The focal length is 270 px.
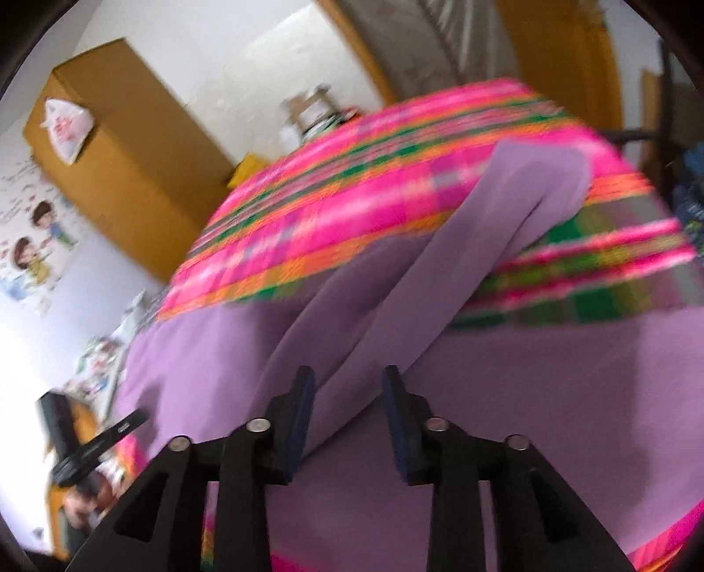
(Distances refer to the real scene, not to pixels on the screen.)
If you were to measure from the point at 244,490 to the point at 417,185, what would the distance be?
10.81 inches

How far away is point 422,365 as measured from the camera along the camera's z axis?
0.506 feet

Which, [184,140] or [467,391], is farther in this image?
[184,140]

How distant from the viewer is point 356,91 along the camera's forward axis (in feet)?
3.373

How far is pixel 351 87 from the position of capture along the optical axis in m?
1.010

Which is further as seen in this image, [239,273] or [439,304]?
[239,273]

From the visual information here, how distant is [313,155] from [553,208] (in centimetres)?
43.6

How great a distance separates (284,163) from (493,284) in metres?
0.538

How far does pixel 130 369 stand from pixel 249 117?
142.3 cm

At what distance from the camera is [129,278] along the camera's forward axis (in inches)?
55.46

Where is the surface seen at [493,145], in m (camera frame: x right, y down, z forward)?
(0.152, -0.168, 0.227)

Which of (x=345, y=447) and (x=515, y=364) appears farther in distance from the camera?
(x=345, y=447)

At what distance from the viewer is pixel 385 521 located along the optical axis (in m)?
0.111

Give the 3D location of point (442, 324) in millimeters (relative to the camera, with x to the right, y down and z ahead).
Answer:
(55, 13, 159)

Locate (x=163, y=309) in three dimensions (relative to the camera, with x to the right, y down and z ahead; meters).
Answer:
(-0.394, 0.015, 0.471)

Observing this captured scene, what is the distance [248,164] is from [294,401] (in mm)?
1549

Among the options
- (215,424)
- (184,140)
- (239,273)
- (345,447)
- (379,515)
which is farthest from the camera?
(184,140)

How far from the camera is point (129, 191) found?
90.1 centimetres

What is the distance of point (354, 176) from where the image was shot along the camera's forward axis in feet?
1.066

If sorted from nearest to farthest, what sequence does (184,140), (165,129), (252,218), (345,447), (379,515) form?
1. (379,515)
2. (345,447)
3. (252,218)
4. (165,129)
5. (184,140)

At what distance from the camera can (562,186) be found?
155 millimetres

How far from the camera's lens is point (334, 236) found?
27.3cm

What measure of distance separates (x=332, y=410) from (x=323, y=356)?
34 millimetres
